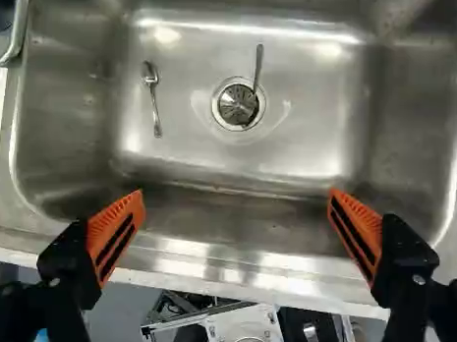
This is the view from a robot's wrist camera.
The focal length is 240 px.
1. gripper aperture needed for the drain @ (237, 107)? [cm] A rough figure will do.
11 centimeters
